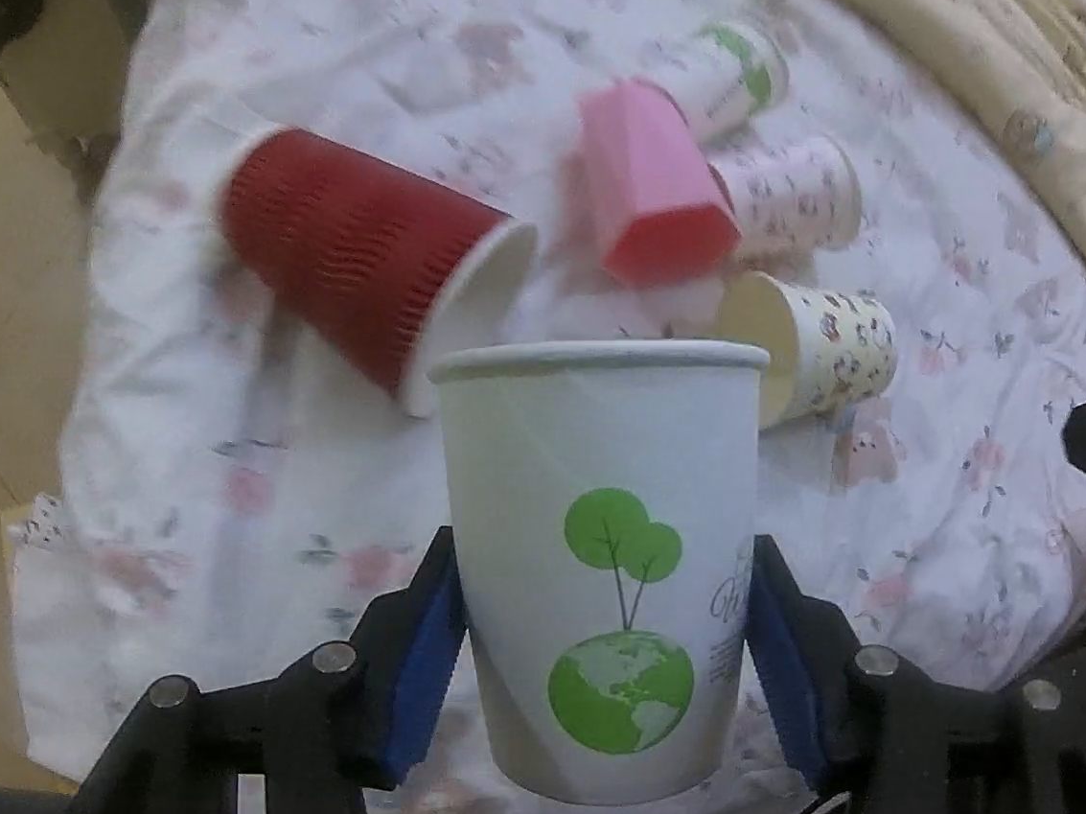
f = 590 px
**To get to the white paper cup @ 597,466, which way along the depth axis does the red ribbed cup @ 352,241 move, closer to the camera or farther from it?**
Closer.

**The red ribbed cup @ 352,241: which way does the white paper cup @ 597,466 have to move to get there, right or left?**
Left.

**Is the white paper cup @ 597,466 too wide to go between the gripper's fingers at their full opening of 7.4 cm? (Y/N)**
N.

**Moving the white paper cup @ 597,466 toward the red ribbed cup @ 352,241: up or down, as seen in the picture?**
Up.

